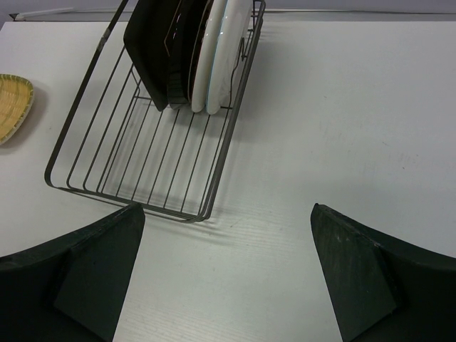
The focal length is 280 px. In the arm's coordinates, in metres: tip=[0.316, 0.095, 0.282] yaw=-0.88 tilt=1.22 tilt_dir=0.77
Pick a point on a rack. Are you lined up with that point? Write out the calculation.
Rack: at (142, 157)
Going straight down, the gripper lands at: (266, 251)
Offset right in the image ≈ -0.213 m
Offset up in the image ≈ 0.164 m
Image right, in the arm's axes = (cos(yaw), sin(yaw)) = (cos(-0.88), sin(-0.88)) = (0.637, -0.771)
Image up, in the arm's axes = (-sin(yaw), cos(yaw)) = (0.771, 0.637)
Move = offset right * image right + offset up * image up = -0.213 * (0.637, -0.771) + 0.164 * (0.771, 0.637) = (-0.009, 0.269) m
Goal = tip + move = (0.316, 0.095) + (-0.009, 0.269) = (0.307, 0.364) m
Length of the move = sqrt((-0.009)^2 + 0.269^2) = 0.269 m
Lined up (within 0.02 m)? 0.269 >= 0.02, so no
